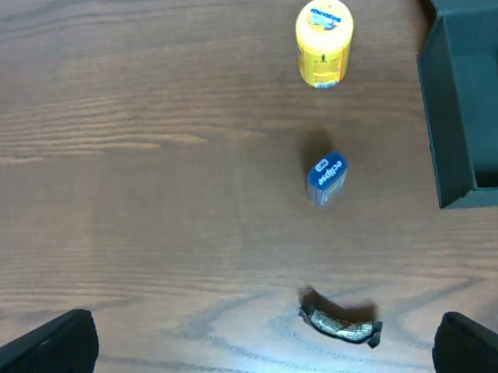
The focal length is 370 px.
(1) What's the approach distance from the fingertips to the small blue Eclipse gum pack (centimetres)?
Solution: About 24.3 cm along the axis.
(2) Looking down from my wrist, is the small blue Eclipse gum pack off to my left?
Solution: No
